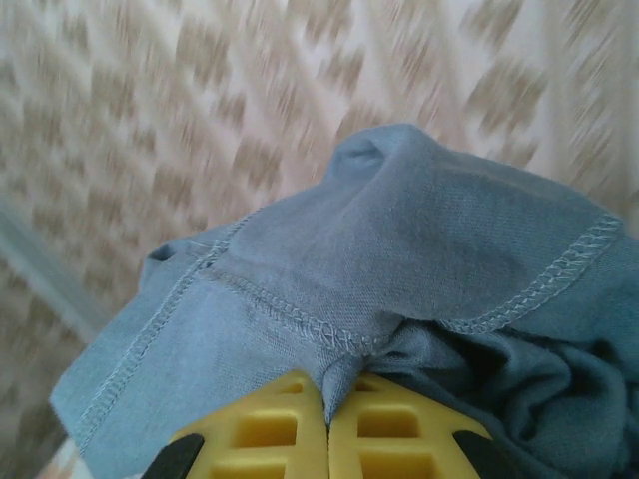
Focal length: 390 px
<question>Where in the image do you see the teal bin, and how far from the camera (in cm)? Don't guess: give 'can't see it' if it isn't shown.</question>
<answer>can't see it</answer>
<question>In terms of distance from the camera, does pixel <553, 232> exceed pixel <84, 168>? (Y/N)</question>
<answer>N</answer>
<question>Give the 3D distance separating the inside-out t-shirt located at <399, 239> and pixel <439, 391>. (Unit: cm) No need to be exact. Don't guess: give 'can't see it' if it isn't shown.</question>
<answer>It comes to 3 centimetres.</answer>
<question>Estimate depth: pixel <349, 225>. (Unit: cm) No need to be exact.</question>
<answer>It's roughly 9 centimetres from the lens.</answer>
